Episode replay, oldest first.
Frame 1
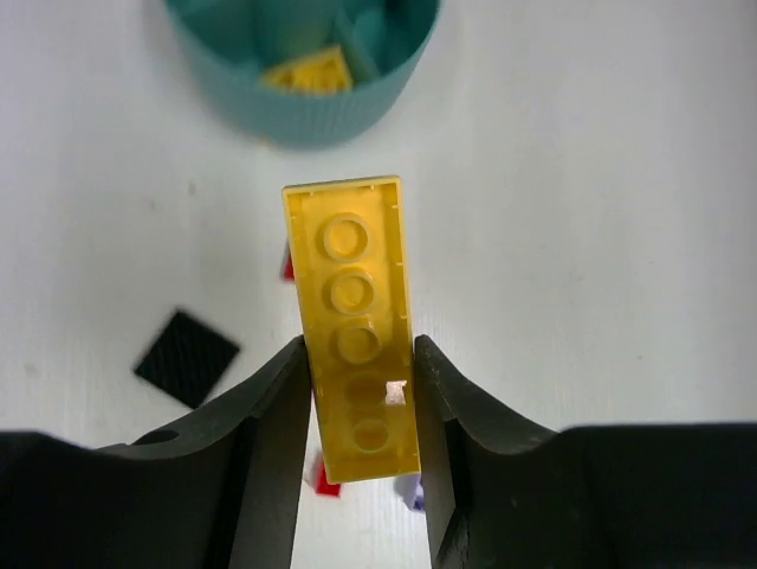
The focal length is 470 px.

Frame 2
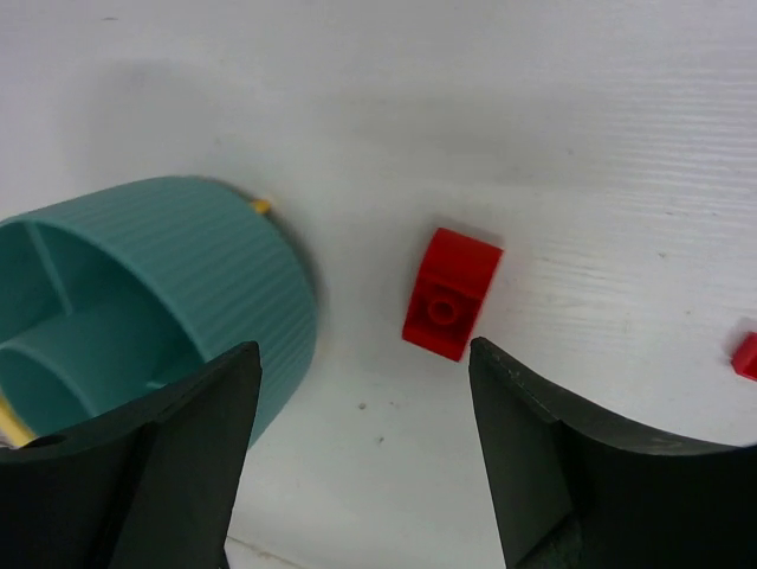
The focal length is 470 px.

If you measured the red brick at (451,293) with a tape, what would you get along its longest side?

Approximately 5.8cm.

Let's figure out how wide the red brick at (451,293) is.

Approximately 3.1cm.

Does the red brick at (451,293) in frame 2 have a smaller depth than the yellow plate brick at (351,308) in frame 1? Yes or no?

No.

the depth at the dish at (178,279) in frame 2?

Approximately 17.5cm.

